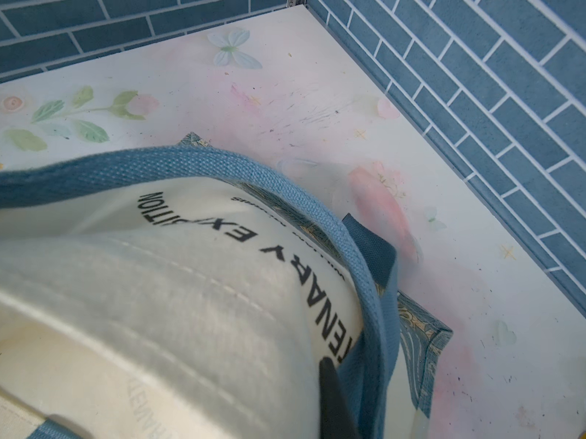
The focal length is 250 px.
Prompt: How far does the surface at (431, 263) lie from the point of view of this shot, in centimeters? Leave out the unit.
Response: 39.7

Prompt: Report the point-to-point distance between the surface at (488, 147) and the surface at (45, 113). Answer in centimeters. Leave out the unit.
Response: 72.1

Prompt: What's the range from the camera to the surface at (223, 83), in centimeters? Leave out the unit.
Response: 46.9

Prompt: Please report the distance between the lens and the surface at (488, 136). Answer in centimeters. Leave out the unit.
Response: 42.6

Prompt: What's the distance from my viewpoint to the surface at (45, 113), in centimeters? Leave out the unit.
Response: 38.7

